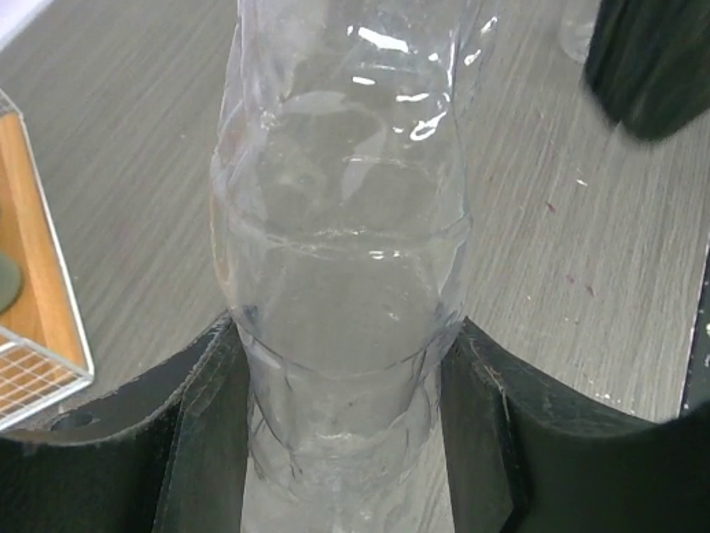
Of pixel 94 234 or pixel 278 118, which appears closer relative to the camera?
pixel 278 118

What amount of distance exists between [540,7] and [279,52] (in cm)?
51.1

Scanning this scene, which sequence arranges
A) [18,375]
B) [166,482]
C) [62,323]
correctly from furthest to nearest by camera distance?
[62,323]
[18,375]
[166,482]

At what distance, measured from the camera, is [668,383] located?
0.340m

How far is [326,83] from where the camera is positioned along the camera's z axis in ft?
0.324

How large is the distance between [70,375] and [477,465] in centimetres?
35.2

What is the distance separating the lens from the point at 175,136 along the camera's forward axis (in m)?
0.488

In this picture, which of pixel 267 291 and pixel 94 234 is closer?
pixel 267 291

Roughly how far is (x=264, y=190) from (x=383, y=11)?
39mm

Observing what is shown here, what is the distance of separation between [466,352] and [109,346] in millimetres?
347

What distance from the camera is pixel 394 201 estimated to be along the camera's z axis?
0.103 metres

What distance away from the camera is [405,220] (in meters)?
0.104

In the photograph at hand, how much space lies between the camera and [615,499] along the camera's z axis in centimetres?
5.4

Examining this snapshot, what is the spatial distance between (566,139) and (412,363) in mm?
384

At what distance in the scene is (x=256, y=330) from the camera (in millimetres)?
110

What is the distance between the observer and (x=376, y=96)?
0.100 meters

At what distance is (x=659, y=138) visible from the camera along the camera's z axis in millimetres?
76

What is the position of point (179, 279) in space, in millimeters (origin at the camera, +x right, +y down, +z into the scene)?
(-135, 10, 416)

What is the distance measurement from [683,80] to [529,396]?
1.99 inches

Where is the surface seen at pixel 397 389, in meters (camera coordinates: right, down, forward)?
(0.009, 0.026, 0.115)

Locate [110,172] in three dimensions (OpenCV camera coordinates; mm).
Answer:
(-216, -83, 475)

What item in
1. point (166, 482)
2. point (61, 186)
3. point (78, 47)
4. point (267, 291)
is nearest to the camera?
point (166, 482)
